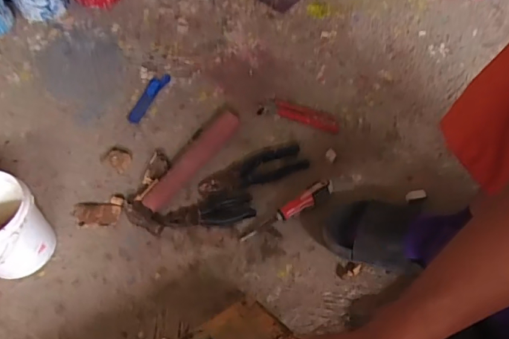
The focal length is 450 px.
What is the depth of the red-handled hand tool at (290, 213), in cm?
75.4
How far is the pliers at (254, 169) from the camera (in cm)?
79.8
